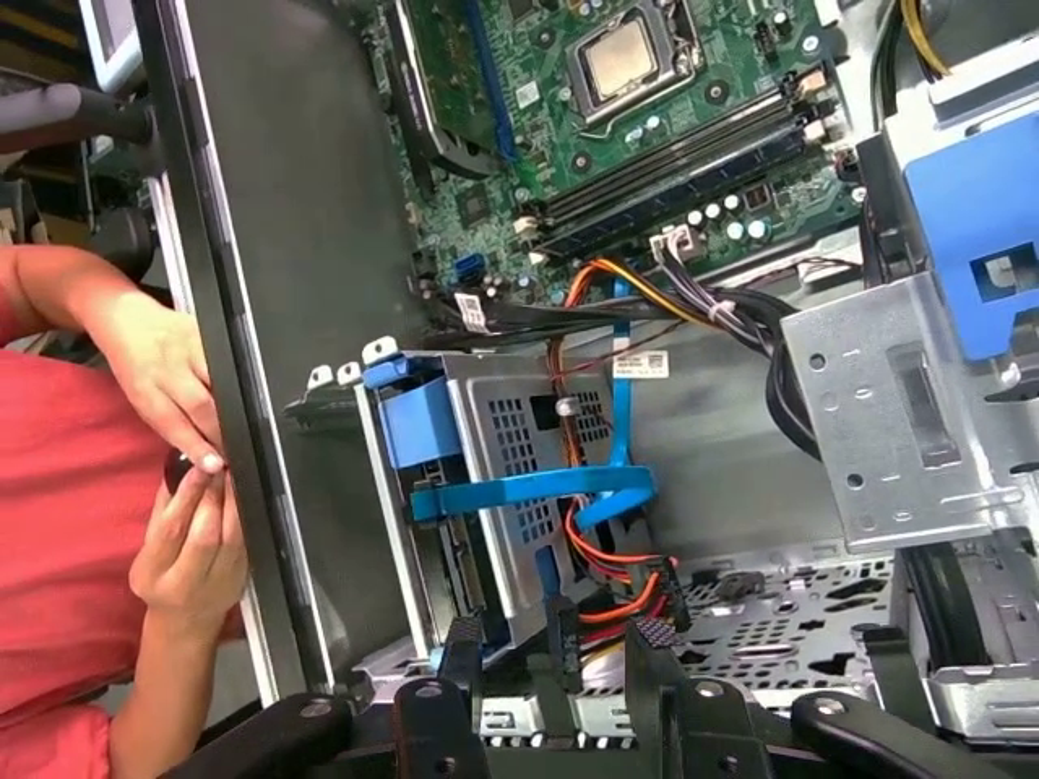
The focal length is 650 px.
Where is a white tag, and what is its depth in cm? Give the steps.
Location: (643, 364)
Endpoints: (614, 365), (668, 365)
Size in pixels = 668 − 614 = 54 px
Physical size ≈ 2.4 cm
Distance from the camera = focal length × physical size ÷ size in pixels = 650 × 2.4 ÷ 54 = 28.9 cm
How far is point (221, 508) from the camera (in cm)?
49.1
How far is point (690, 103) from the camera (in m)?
0.314
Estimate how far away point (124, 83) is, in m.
0.565
